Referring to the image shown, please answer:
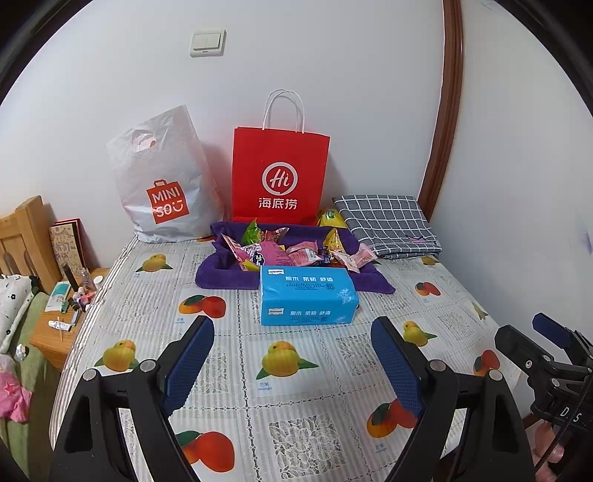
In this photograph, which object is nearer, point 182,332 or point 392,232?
point 182,332

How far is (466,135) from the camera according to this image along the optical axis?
532 mm

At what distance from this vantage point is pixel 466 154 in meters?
0.554

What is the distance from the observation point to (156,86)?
1.284 ft

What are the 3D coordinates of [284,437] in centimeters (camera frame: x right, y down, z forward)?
(-0.9, 20.8, 20.4)

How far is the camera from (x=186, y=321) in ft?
1.073

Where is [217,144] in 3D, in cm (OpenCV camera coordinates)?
(-20.4, -30.5, 53.6)

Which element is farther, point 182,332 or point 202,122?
point 202,122

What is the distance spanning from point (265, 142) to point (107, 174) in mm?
494

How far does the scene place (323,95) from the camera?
0.516 meters

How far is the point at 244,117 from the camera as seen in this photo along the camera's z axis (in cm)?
51.2

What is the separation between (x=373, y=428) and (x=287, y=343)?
0.179 metres

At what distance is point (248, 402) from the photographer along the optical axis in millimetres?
237

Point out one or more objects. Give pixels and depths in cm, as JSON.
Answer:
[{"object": "fruit-print cover", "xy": [222, 371], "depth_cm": 26.8}, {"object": "blue tissue pack", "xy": [306, 294], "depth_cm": 33.9}, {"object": "folded grey checked cloth", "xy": [384, 224], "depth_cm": 64.8}, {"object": "red paper bag", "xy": [280, 177], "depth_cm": 51.8}, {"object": "white Miniso plastic bag", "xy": [163, 185], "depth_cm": 42.7}, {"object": "purple cloth", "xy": [222, 274], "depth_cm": 39.3}]

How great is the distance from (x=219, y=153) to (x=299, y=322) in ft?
1.583

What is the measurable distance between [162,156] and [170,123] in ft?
0.238

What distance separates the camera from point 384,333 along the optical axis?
0.098m

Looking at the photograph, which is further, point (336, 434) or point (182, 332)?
point (182, 332)
